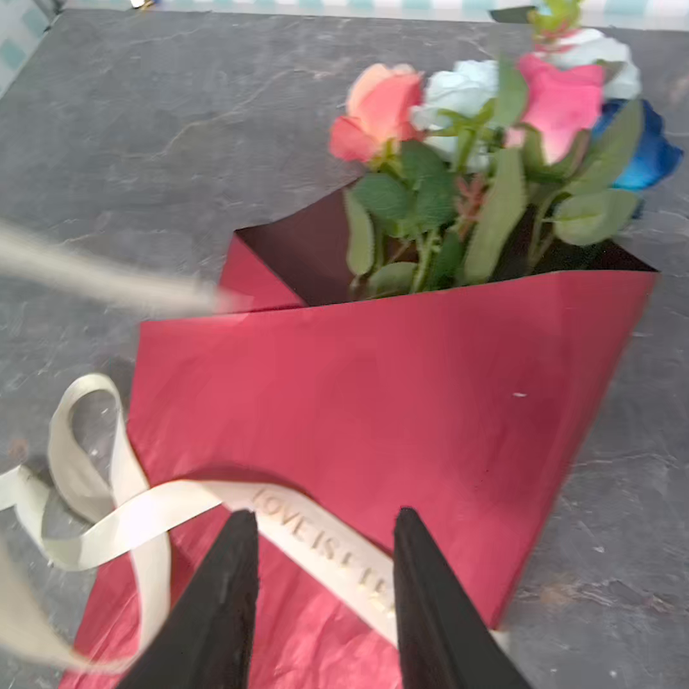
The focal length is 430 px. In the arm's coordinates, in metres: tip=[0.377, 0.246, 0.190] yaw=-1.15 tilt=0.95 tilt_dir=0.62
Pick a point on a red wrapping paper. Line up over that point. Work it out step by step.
Red wrapping paper: at (427, 400)
Spot straight below the gripper: (402, 528)
Error right in the picture ≈ 0.023 m
Error up in the picture ≈ 0.053 m
Picture right, in the arm's axes = (cos(yaw), sin(yaw)) = (cos(-1.15), sin(-1.15)) = (0.408, -0.913)
Picture up, in the arm's axes = (-sin(yaw), cos(yaw)) = (0.913, 0.408)
Move = error right · picture right + error up · picture up = 0.023 · (0.408, -0.913) + 0.053 · (0.913, 0.408) = (0.058, 0.001) m
New position = tip + move = (0.377, 0.246) + (0.058, 0.001) = (0.435, 0.247) m
Distance to move = √(0.058² + 0.001²) = 0.058 m
Lined up before the move (within 0.02 m)? 0.058 ≥ 0.02, so no
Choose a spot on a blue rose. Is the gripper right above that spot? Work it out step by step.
Blue rose: at (657, 157)
Spot straight below the gripper: (402, 528)
Error right in the picture ≈ 0.162 m
Error up in the picture ≈ 0.173 m
Picture right, in the arm's axes = (cos(yaw), sin(yaw)) = (cos(-1.15), sin(-1.15)) = (0.408, -0.913)
Picture up, in the arm's axes = (-sin(yaw), cos(yaw)) = (0.913, 0.408)
Move = error right · picture right + error up · picture up = 0.162 · (0.408, -0.913) + 0.173 · (0.913, 0.408) = (0.224, -0.077) m
New position = tip + move = (0.377, 0.246) + (0.224, -0.077) = (0.601, 0.169) m
Distance to move = √(0.224² + (-0.077)²) = 0.237 m
Lined up (within 0.02 m)? 0.237 ≥ 0.02, so no
